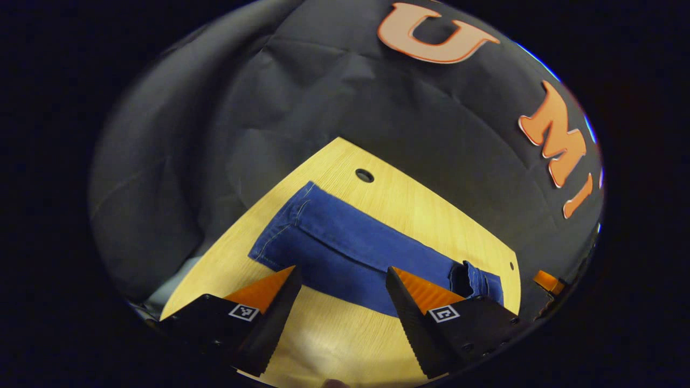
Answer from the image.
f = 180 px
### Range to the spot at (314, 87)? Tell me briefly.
Close to 0.378 m.

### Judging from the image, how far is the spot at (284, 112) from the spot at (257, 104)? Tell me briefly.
Roughly 0.092 m.

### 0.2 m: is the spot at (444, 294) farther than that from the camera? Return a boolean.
False

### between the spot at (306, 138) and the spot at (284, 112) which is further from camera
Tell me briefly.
Farther: the spot at (306, 138)

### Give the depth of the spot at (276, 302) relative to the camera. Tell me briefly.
Estimated at 0.081 m.

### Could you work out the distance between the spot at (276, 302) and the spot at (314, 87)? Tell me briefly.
About 0.513 m, straight-line.

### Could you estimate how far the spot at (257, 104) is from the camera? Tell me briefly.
Roughly 0.378 m from the viewpoint.

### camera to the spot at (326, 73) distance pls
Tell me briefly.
About 0.342 m from the camera.

